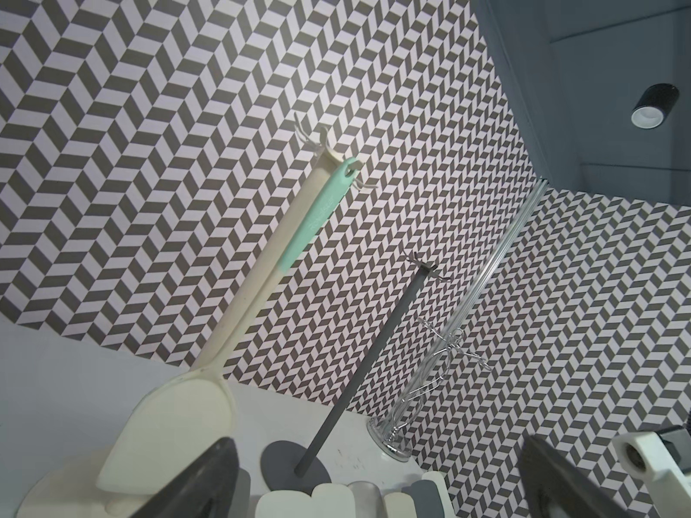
**Need depth of the surface at (600, 370) from the camera. No need to be exact.**
655mm or so.

**Please tell me the depth of the surface at (359, 496) as seen from the camera. No need to be exact.**
The depth is 478mm.

**What's the range from the camera to the surface at (685, 298)? No need to be exact.**
606mm, roughly.

**Which is farther away in this picture, the surface at (359, 143) or the surface at (90, 164)?**
The surface at (359, 143) is further.

**Kindly provide the distance between the surface at (293, 396) and the surface at (90, 164). No need to be exact.**
Best guess: 561mm.

**Guess how far the surface at (358, 449) is from the lens. No need to be exact.**
I'd estimate 661mm.

**If I'm looking through this camera, how far away is the surface at (293, 396)? No need to be exact.**
Close to 702mm.

